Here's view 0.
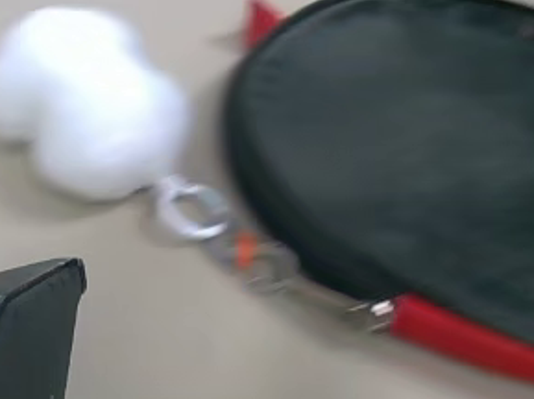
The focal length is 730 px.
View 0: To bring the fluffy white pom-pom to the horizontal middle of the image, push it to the right.
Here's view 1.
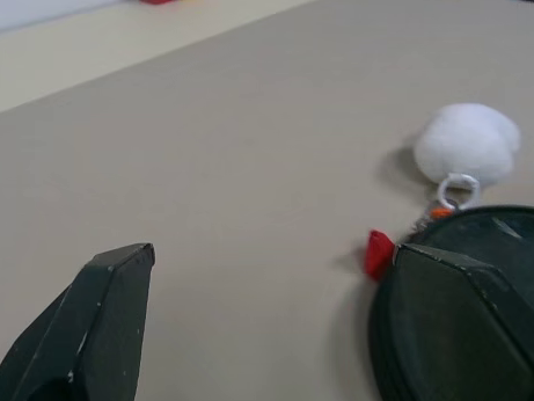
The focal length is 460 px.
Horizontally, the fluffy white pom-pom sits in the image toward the right.
